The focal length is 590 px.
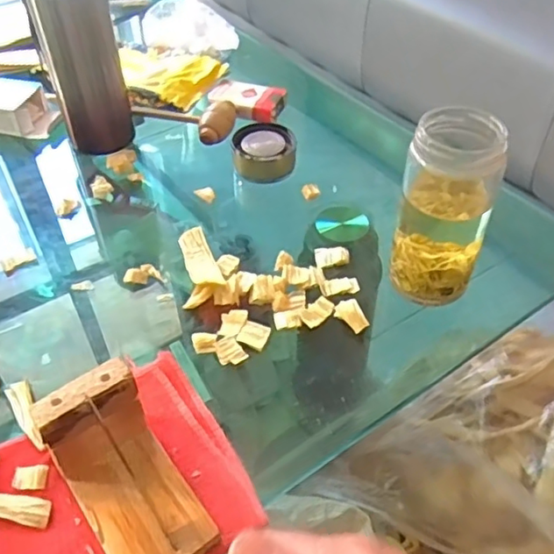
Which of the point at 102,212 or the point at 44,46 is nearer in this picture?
the point at 44,46

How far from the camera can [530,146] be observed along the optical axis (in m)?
0.891

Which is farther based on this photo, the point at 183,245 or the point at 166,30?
the point at 166,30

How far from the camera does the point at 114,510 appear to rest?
0.361 meters

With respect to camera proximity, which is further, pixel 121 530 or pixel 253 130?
pixel 253 130

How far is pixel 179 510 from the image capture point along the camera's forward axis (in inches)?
14.18

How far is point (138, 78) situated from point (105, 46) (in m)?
0.128

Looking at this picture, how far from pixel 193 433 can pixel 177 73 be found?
1.630 feet

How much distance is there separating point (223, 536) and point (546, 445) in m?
0.529

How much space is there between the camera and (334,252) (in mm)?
542

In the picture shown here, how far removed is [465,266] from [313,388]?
34.3 centimetres

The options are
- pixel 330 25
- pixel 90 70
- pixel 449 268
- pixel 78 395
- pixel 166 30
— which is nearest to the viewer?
pixel 78 395

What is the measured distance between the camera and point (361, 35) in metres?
1.114

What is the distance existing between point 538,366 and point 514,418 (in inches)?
3.01

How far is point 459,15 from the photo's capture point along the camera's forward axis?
93.5cm

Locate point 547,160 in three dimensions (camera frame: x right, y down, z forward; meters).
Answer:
(0.404, -0.173, 0.878)

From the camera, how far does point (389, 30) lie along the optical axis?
1.015 m

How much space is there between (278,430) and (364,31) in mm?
764

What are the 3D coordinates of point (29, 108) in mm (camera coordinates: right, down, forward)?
(-298, -203, 706)

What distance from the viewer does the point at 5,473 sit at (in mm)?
390

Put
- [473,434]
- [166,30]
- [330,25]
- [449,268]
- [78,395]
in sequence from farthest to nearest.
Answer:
[330,25] → [166,30] → [473,434] → [449,268] → [78,395]

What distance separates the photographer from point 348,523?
496 mm

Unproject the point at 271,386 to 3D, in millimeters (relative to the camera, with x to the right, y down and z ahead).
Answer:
(-7, 138, 745)
